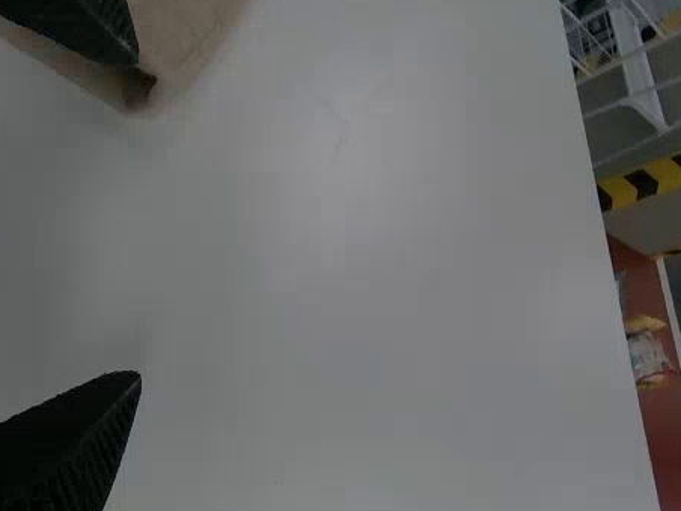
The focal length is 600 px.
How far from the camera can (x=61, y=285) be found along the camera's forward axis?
0.817 feet

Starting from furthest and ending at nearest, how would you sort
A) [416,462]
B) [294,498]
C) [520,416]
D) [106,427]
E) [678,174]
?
[678,174]
[520,416]
[416,462]
[294,498]
[106,427]

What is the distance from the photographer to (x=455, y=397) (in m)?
0.385

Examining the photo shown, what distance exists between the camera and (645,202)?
233.3 centimetres

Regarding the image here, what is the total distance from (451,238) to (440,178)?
1.95 inches

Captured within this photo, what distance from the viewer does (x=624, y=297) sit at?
2230mm

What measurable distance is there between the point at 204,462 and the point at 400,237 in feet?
0.637

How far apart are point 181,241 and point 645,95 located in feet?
7.112

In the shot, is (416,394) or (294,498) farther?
(416,394)

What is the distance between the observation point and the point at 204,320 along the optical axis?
0.940ft

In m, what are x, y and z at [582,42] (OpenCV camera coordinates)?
(0.991, -0.872, 2.321)

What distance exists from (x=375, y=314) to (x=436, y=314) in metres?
0.056

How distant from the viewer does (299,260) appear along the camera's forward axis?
1.100 feet

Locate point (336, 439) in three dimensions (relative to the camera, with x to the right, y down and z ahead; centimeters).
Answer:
(-0.1, 9.5, 31.4)

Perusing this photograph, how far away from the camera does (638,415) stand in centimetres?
53.5

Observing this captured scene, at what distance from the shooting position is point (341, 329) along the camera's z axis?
0.339 m

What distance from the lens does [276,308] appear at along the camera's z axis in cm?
31.5

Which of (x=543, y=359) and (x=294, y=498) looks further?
(x=543, y=359)

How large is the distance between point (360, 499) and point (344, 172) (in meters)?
0.193

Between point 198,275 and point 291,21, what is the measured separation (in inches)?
7.90

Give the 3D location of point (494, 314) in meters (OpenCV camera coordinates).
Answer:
(0.116, 0.044, 0.442)

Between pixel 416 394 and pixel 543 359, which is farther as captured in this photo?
pixel 543 359

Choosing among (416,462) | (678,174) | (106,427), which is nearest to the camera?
(106,427)
